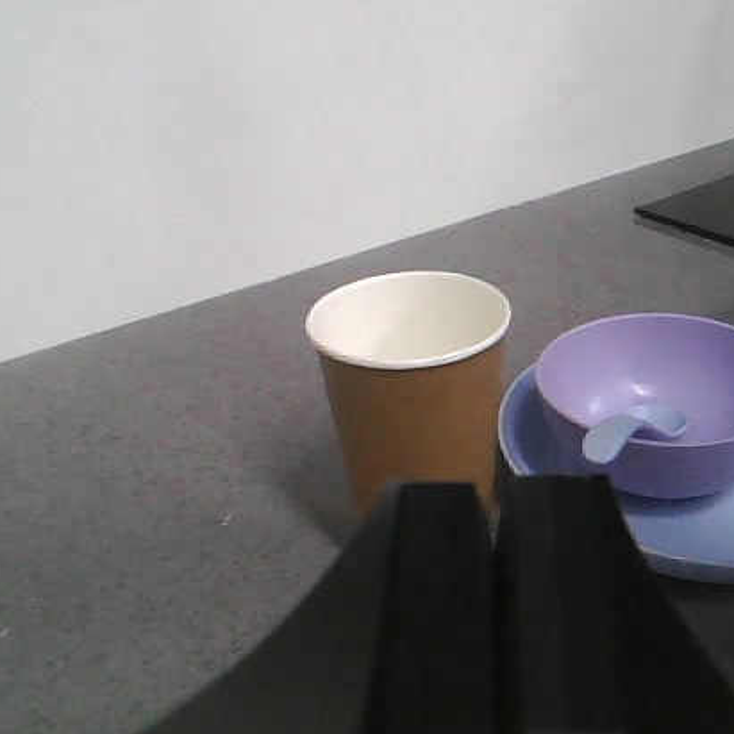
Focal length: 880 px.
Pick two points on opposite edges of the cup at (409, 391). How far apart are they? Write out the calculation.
Real size ≈ 7.4 cm
Endpoints: (327, 396), (500, 386)
Size in pixels = √((500 - 327)² + (396 - 386)²) = 173 px
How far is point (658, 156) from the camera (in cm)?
101.5
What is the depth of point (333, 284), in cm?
70.5
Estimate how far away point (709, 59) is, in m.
1.017
